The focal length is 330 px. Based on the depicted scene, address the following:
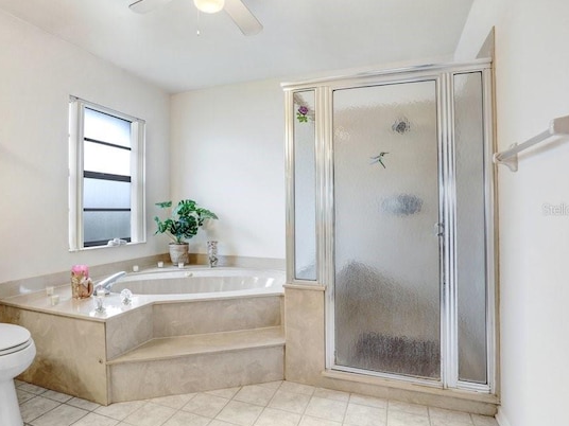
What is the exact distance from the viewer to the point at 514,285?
161 centimetres

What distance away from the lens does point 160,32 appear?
2467 mm

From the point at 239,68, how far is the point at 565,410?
3.15 metres

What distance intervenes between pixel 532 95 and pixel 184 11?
2.08 m

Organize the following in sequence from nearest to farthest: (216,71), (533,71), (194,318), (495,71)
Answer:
(533,71) → (495,71) → (194,318) → (216,71)

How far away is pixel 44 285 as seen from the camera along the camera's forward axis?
2445 millimetres

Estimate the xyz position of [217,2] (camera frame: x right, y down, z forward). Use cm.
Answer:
(-35, -109, 168)

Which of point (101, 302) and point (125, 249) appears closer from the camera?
point (101, 302)

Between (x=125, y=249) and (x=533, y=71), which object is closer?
(x=533, y=71)

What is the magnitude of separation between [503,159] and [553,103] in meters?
0.37

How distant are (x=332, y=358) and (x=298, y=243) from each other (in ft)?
2.50

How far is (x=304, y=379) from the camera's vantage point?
220 centimetres

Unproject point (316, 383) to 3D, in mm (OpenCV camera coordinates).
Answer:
(205, 1104, 2173)

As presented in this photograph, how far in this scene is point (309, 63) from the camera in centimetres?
306

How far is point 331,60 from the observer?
9.98 feet

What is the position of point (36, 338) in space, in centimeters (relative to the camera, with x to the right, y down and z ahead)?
(-162, 82, 207)

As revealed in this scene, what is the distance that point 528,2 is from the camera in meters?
1.39

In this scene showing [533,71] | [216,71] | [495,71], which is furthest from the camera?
[216,71]

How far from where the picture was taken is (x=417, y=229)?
1974 mm

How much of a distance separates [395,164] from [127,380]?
2065 millimetres

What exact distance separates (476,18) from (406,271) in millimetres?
1690

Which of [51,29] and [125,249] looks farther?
[125,249]

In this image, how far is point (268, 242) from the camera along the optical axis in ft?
11.4
